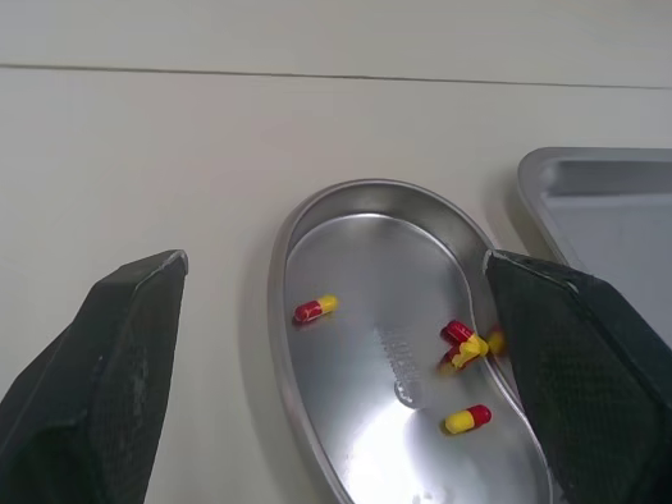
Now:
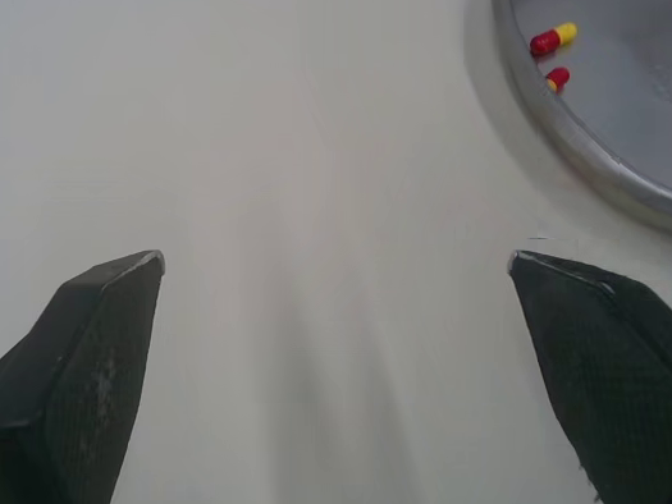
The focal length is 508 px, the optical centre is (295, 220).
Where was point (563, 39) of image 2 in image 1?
[324, 309]
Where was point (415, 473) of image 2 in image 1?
out of view
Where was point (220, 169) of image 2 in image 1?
out of view
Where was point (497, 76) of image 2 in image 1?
[261, 336]
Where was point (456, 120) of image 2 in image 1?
[211, 385]
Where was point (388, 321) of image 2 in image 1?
out of view
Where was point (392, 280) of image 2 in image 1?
out of view
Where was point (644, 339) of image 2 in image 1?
on the gripper
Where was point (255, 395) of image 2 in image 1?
out of view
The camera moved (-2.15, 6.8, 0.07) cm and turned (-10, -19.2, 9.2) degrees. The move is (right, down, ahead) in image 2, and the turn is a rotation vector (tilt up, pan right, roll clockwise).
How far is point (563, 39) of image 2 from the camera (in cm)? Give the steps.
In image 1: (324, 309)
Lens distortion: small
Without the rotation = (324, 309) rotated by (10, 19.2, -9.2) degrees = (511, 202)
Parallax in y = 202 − 39 = 163 px
Pixels from centre = 202 − 220 = -18 px
Depth = (focal length × move down − pixels from centre × move ahead) ÷ parallax = (508 × 6.8 − (-18) × 0.07) ÷ 163 = (3454.4 − (-1.26)) ÷ 163 = 3455.66 ÷ 163 = 21.2 cm
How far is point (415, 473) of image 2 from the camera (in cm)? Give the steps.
In image 1: out of view, so can't triangulate
Depth ≈ 14.5 cm
